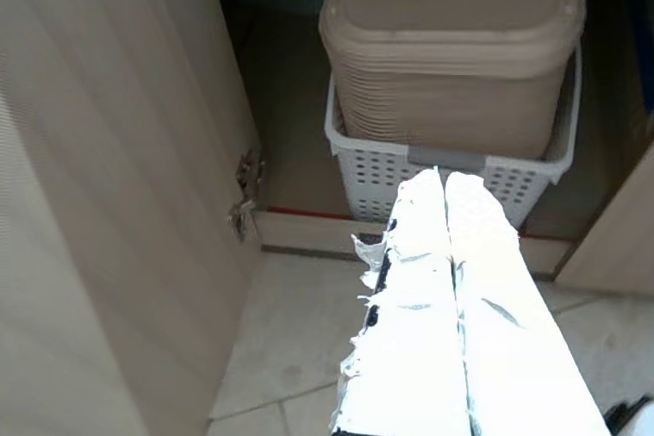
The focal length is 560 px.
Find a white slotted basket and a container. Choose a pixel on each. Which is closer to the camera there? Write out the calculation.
White slotted basket: pixel (378, 165), depth ≈ 60.8 cm
Container: pixel (451, 31), depth ≈ 48.6 cm
Comparison: 48.6 < 60.8
Closer: container
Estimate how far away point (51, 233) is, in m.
0.326
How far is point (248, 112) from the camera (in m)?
0.628
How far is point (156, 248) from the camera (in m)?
0.455
